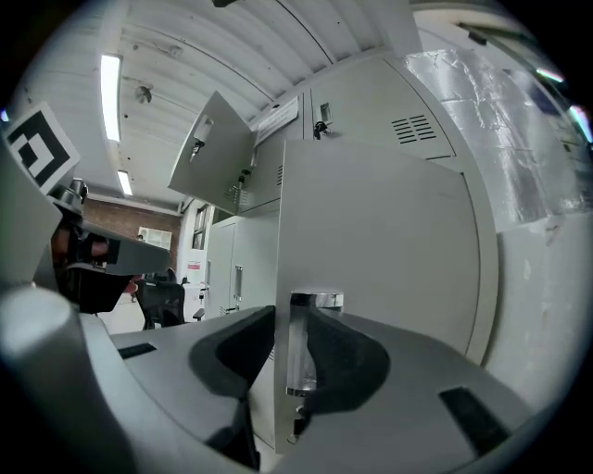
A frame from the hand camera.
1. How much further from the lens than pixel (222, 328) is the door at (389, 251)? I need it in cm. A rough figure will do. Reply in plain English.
The door at (389, 251) is farther by 5 centimetres.
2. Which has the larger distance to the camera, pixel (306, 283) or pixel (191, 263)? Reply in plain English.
The farther one is pixel (191, 263).
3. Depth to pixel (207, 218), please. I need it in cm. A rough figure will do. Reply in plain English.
Pixel (207, 218) sits about 296 centimetres away.
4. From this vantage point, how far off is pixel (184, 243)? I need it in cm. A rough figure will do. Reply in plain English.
It's roughly 323 centimetres from the lens.
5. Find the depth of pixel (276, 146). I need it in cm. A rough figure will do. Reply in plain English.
I'd say 39 centimetres.
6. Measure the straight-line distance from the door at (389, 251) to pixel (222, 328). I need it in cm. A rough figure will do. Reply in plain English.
It comes to 14 centimetres.
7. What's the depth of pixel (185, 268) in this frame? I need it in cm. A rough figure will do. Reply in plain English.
About 321 centimetres from the camera.
